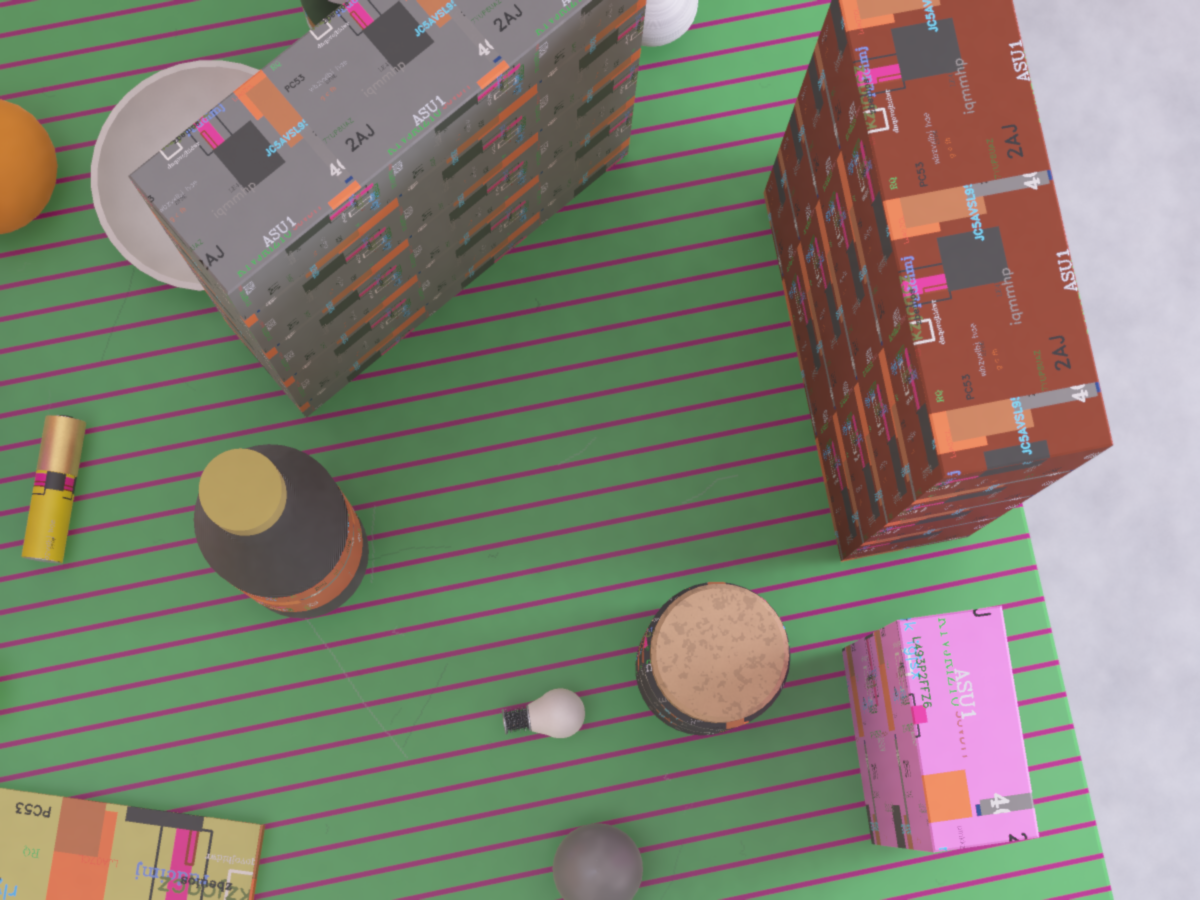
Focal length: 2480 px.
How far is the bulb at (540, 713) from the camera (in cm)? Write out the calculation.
Physical size ≈ 3.7 cm
Opposite edges: (502, 713), (584, 713)
Size in the image = 584 - 502 = 82 px
Distance = focal length × physical size / size in the image = 2480 × 3.7 / 82 = 111.9 cm
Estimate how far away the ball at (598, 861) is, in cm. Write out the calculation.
Physical size ≈ 3.8 cm
Opposite edges: (553, 861), (641, 861)
Size in the image = 641 - 553 = 88 px
Distance = focal length × physical size / size in the image = 2480 × 3.8 / 88 = 107.1 cm
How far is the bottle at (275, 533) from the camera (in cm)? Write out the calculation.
Physical size ≈ 5.7 cm
Opposite edges: (228, 581), (331, 478)
Size in the image = √((331 - 228)² + (581 - 478)²) = 146 px
Distance = focal length × physical size / size in the image = 2480 × 5.7 / 146 = 96.8 cm
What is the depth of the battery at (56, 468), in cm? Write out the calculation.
Physical size ≈ 6.6 cm
Opposite edges: (41, 561), (66, 415)
Size in the image = √((66 - 41)² + (561 - 415)²) = 148 px
Distance = focal length × physical size / size in the image = 2480 × 6.6 / 148 = 110.6 cm
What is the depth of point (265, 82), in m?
0.870
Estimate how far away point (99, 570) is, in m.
1.126
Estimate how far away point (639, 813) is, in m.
1.115
